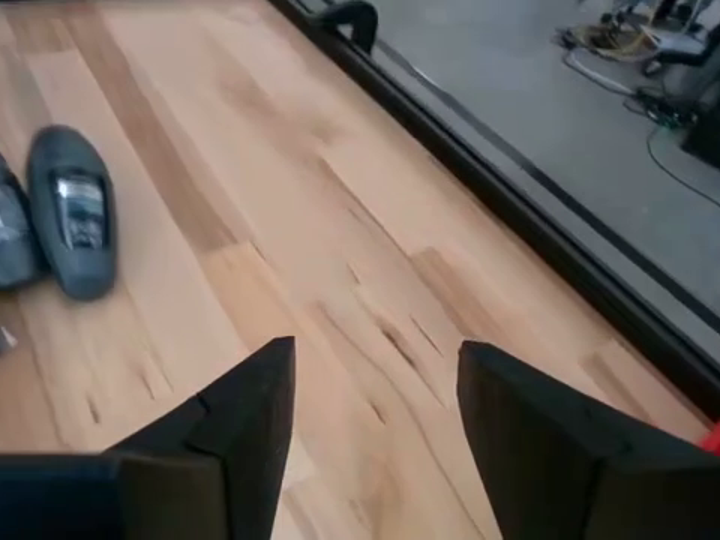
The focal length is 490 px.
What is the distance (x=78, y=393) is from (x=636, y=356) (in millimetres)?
334

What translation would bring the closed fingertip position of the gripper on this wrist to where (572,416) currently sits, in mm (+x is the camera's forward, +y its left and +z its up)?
(-38, -27, -2)

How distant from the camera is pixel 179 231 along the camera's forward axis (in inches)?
12.23

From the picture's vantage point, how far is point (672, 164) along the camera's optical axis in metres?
2.333

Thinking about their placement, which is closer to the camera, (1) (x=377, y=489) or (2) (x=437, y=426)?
(1) (x=377, y=489)

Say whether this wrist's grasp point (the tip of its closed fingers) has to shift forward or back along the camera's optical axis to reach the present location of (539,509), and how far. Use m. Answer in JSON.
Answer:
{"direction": "back", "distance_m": 0.035}

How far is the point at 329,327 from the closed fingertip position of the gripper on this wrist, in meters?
0.182

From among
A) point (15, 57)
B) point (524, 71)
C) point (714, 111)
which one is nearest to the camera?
point (15, 57)

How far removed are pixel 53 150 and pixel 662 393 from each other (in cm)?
39.9

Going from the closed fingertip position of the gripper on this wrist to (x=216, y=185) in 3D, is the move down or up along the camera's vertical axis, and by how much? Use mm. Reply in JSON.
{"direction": "up", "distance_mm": 80}

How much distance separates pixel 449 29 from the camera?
2.824 meters

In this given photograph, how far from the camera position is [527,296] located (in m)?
0.342

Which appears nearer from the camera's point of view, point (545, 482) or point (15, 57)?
point (545, 482)

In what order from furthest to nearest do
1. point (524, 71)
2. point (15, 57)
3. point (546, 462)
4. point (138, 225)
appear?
point (524, 71) → point (15, 57) → point (138, 225) → point (546, 462)

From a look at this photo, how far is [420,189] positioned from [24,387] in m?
0.296

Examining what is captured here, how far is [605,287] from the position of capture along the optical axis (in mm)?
341

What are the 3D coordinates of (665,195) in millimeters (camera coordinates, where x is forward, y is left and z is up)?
(2142, -1291, 315)

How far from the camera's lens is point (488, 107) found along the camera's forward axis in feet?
7.647

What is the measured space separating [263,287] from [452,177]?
0.198 m

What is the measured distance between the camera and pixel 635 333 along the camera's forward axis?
1.089 ft

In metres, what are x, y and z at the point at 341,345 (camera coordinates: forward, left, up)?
(0.283, 0.011, -0.044)

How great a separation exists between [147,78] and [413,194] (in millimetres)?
252

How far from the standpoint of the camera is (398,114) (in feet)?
1.472

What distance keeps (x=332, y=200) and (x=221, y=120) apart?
4.85 inches

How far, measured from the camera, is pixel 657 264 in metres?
1.816

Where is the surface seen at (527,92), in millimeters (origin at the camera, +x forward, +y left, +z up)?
(2505, -837, 895)

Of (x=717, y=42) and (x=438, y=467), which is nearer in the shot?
(x=438, y=467)
